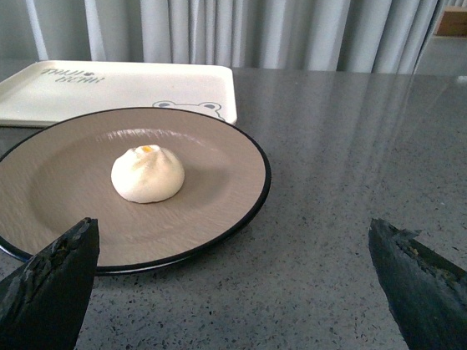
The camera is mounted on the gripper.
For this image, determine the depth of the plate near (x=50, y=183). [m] About 0.278 m.
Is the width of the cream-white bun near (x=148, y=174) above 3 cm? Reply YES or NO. YES.
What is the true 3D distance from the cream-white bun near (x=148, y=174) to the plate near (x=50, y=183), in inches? About 3.5 in.
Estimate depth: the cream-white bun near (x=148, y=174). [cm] About 25.5 cm.
